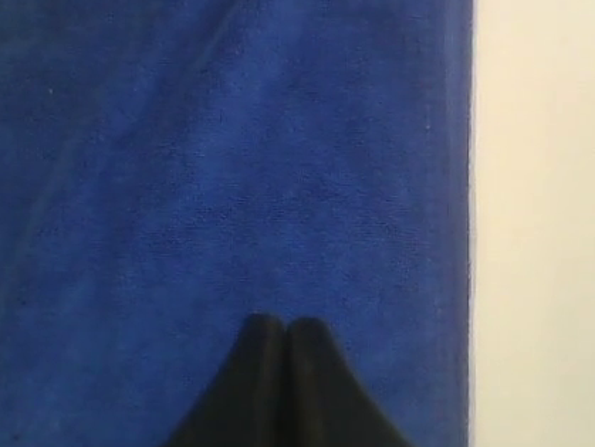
Prompt: camera to the spot at (497, 355) distance pls
A rough figure will do. Tell me briefly.
Response: Estimated at 23 centimeters.

Prompt: From this vantage point, how far off is the spot at (500, 226)? A rough figure will do. Tell me briefly.
Response: Depth: 23 centimeters.

Prompt: Straight-line distance, the spot at (554, 216) to the spot at (513, 263)? A rough figure will do. Tell me briefly.
Response: Close to 2 centimeters.

Prompt: Compute the depth of the spot at (565, 249) in camera coordinates. A rough figure will do. Tell me briefly.
Response: I'd say 23 centimeters.

Prompt: How far from the spot at (500, 226) is the spot at (565, 249)? A rough figure will do. Tell me briefly.
Response: Around 2 centimeters.

Prompt: How far away does the spot at (524, 290) sit from the point where this was shot? A rough figure will do. Tell me briefly.
Response: About 23 centimeters from the camera.

Prompt: What is the distance between the spot at (497, 355) and the spot at (524, 290), measured point to point? A rough figure will do. Tell me briefly.
Response: Approximately 2 centimeters.

Prompt: What is the depth value of the spot at (513, 263)? A rough figure will do. Tell me briefly.
Response: I'd say 23 centimeters.

